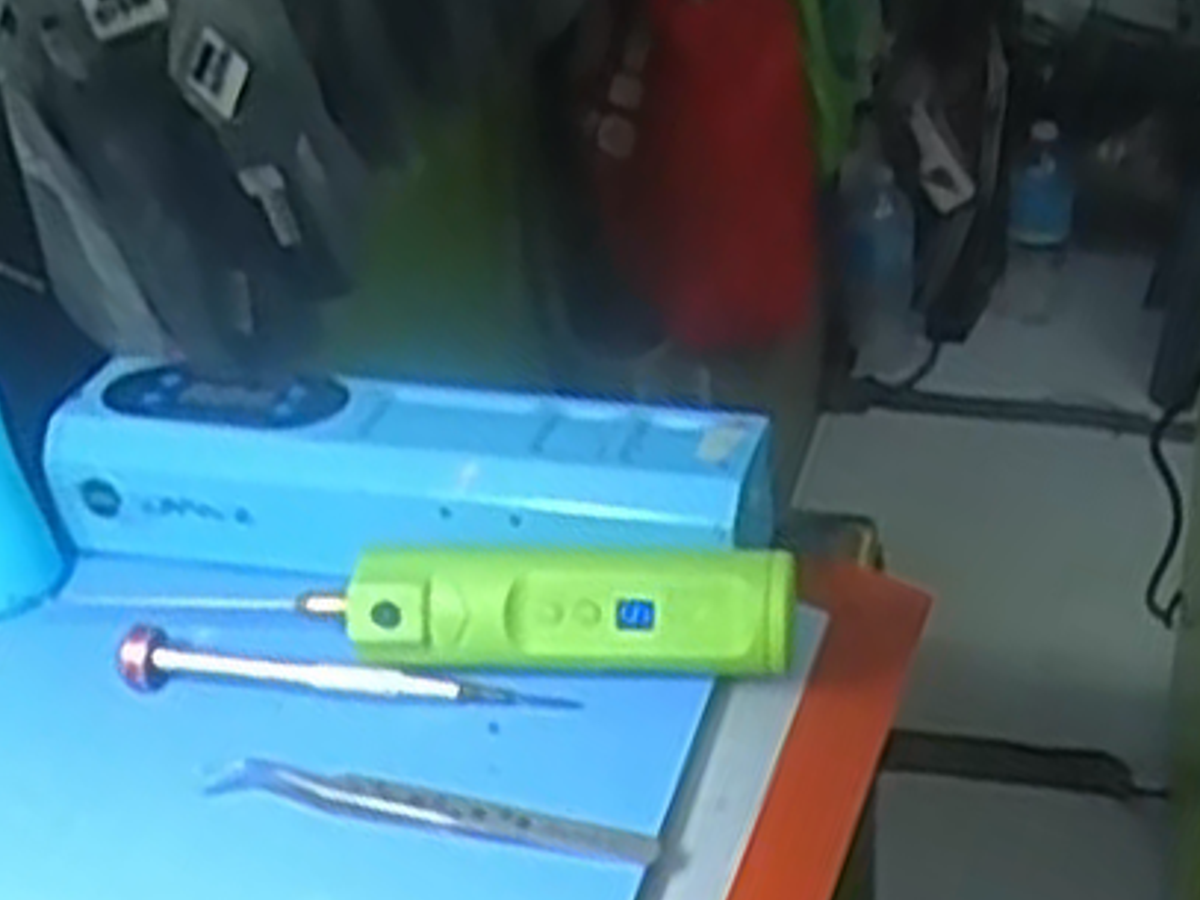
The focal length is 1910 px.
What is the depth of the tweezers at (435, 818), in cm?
47.5
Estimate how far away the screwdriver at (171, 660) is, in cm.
51.2
